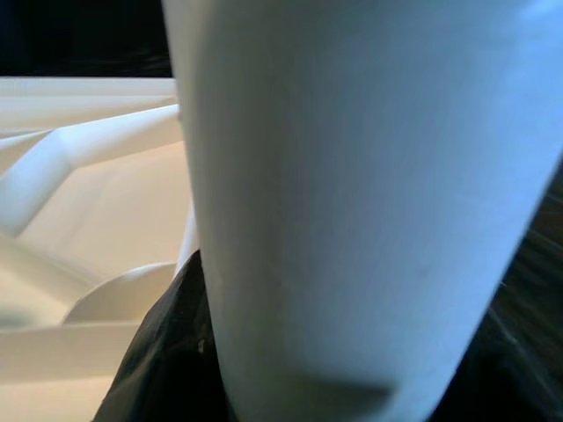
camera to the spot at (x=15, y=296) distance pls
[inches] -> 6.0
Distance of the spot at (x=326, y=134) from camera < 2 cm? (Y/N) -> N
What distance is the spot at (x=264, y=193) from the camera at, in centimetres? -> 5.1
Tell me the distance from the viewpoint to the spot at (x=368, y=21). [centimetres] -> 4.2
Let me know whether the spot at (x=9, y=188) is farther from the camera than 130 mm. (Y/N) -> Y
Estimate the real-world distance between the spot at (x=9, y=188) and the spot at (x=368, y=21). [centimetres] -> 24.6
